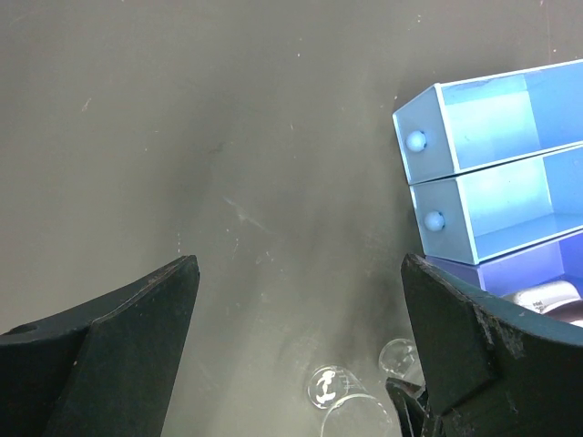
How much reach is still needed along the approach axis to get level with the blue divided box at x=478, y=216?
[A] 10.4 centimeters [B] 6.6 centimeters [C] 16.2 centimeters
[C] 16.2 centimeters
How far to go forward till I'm level with the purple bin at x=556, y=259?
[A] 5.1 centimeters [B] 3.0 centimeters [C] 8.5 centimeters [D] 14.1 centimeters
[D] 14.1 centimeters
Is the blue divided box at x=478, y=216 leftwards compared to the claw?
[A] Yes [B] No
[B] No
